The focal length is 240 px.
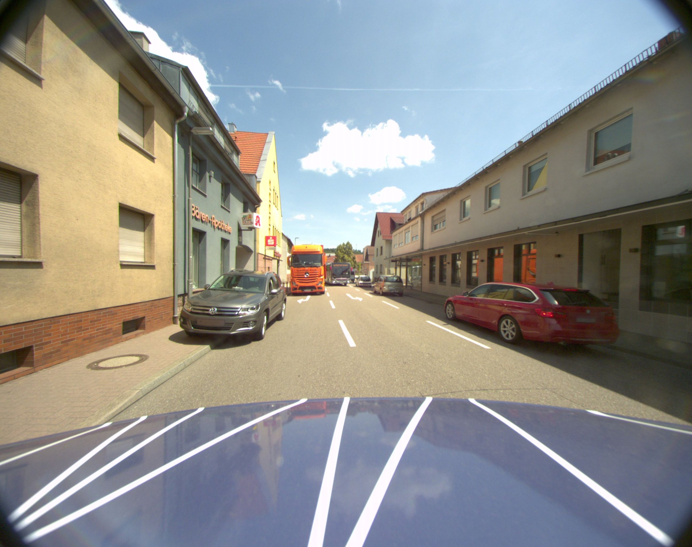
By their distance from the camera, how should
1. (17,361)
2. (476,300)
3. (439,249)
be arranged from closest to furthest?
(17,361), (476,300), (439,249)

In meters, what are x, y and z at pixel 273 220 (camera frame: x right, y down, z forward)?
(-6.75, -5.07, 22.29)

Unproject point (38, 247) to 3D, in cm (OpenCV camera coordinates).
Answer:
(-457, -42, 360)

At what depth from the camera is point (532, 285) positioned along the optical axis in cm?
985

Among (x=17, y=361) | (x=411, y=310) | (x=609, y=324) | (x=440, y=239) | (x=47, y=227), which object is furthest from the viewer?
(x=440, y=239)

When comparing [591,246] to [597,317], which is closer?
[597,317]

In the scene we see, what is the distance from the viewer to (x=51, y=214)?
12.3 feet

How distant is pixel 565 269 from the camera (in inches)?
324

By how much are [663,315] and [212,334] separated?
405 inches

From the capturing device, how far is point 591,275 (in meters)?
7.79

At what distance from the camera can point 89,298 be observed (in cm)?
440

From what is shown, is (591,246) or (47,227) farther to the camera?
(591,246)

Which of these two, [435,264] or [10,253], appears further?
[435,264]

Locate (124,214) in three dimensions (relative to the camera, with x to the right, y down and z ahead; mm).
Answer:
(-4935, -1359, 5387)

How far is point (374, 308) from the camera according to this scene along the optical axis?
11571 mm

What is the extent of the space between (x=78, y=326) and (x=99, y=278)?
3.01 ft

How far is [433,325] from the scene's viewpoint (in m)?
8.03

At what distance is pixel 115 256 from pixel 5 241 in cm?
168

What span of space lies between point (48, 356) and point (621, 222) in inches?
485

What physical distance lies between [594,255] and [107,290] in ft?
42.7

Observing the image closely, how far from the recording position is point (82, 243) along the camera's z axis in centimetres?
426

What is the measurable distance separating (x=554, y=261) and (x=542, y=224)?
4.90 ft

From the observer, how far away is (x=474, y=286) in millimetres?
13880
